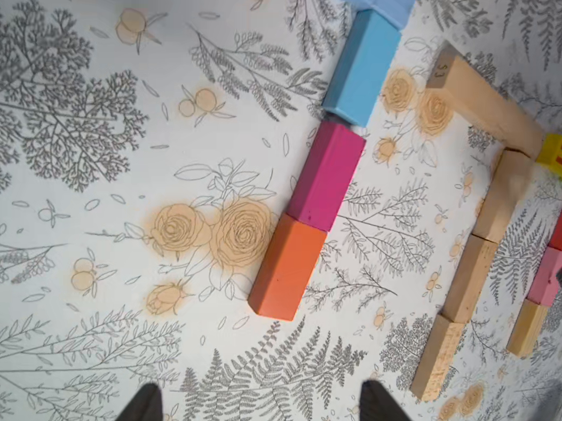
Can I get the width of the orange block seen at (x=295, y=245)?
=> 0.033m.
Do you know how wide the blue block seen at (x=359, y=77) is?
=> 0.031m.
Any idea how wide the pink block seen at (x=338, y=145) is?
=> 0.031m.
What's the span of the orange block seen at (x=295, y=245) along its longest direction?
=> 0.059m.
How far is the tan block seen at (x=444, y=336) from me, looking through this camera?
=> 0.322m.
